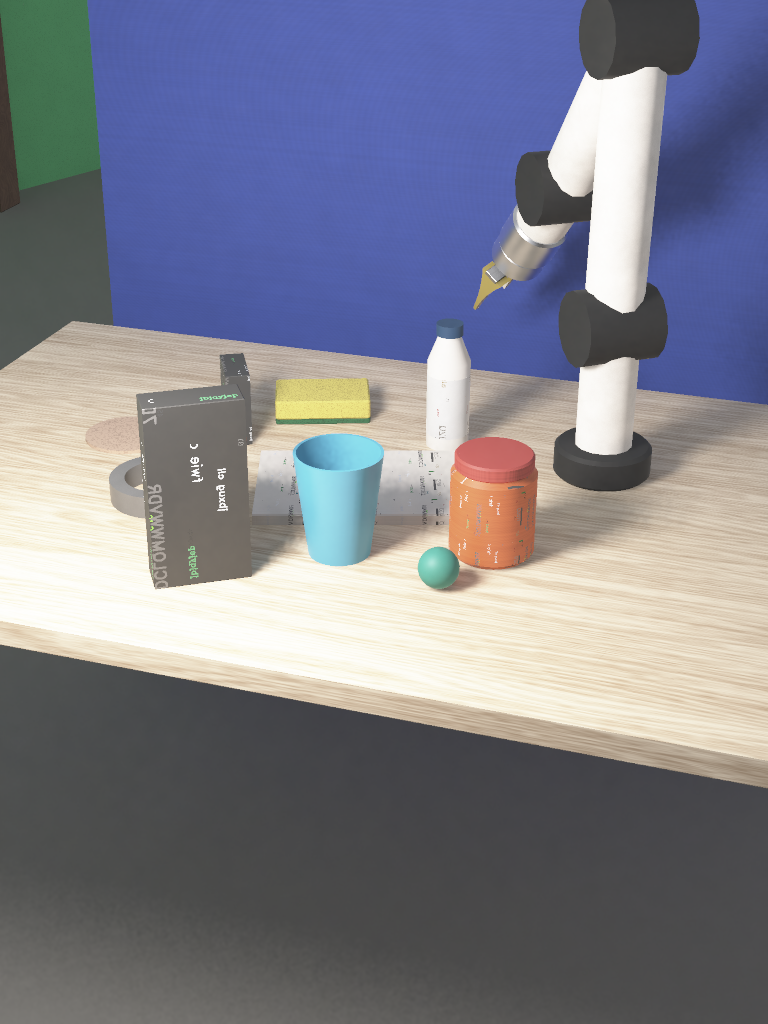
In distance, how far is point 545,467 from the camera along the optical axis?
1.679m

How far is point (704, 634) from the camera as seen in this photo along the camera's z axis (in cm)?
136.8

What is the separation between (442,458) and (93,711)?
894mm

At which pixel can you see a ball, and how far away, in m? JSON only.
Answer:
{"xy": [438, 567], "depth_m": 1.415}

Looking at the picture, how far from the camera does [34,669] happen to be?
7.926 ft

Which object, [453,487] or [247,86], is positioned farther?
[247,86]

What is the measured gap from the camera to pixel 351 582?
4.756 ft

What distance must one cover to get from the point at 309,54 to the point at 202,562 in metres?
0.835

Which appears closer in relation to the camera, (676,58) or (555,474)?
(676,58)

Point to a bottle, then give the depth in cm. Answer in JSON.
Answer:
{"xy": [448, 388], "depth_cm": 167.9}

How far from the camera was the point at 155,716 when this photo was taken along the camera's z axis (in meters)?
2.302

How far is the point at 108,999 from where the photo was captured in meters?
1.787

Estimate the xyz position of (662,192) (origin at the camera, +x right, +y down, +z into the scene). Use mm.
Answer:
(349, -400, 1905)

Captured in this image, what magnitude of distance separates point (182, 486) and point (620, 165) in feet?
1.733

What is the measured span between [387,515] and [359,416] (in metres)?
0.257

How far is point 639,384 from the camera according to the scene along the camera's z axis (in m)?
2.026

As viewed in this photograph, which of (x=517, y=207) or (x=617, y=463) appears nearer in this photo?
(x=617, y=463)

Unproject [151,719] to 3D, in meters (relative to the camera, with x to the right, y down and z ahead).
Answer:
(-0.351, 0.313, 2.295)

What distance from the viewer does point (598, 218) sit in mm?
1521
